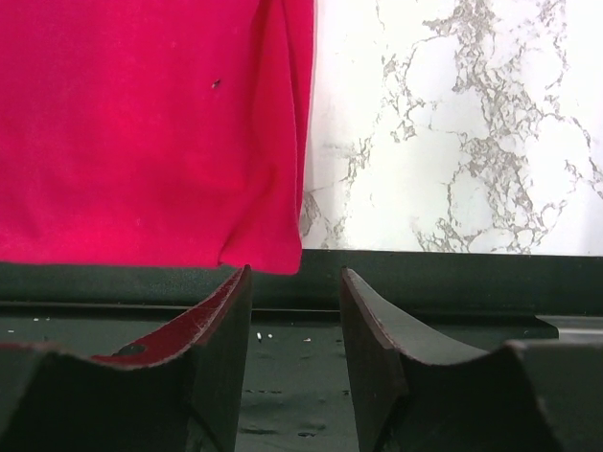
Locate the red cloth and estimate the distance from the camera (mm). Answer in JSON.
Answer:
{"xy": [149, 129], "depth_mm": 177}

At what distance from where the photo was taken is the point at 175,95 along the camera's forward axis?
17.6 cm

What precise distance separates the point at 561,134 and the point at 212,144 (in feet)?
0.568

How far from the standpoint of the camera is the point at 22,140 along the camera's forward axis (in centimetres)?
17.6

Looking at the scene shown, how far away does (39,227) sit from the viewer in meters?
0.180

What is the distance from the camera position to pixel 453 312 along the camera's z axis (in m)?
0.202

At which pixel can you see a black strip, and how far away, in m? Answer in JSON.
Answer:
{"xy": [456, 269], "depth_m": 0.196}

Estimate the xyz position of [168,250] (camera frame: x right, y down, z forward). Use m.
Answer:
(-0.065, 0.012, 0.182)

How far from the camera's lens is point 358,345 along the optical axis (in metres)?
0.106

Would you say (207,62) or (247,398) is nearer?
(207,62)

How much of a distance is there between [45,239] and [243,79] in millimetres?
123

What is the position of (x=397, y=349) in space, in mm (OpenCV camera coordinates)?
(19, 24, 73)

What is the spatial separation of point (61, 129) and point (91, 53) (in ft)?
0.127

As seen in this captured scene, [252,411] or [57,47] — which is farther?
[252,411]

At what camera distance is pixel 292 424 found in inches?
7.88

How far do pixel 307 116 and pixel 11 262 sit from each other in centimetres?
17.3

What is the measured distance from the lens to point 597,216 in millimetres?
191

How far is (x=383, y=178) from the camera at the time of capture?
0.620ft
